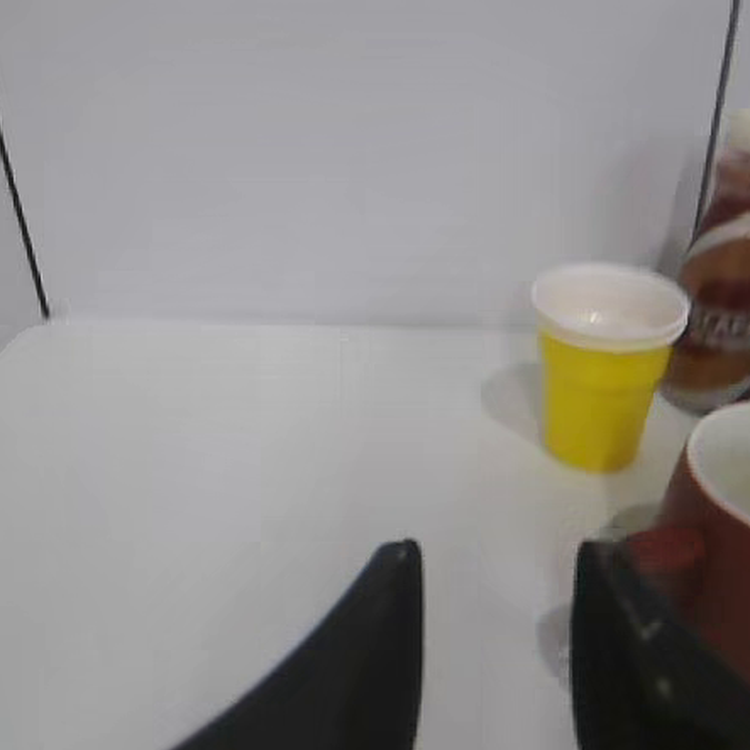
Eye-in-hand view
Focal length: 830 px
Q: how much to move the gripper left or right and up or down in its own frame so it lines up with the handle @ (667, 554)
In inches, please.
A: 2.2 in right, 2.8 in down.
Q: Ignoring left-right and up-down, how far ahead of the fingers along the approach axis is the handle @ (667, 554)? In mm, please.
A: 127 mm.
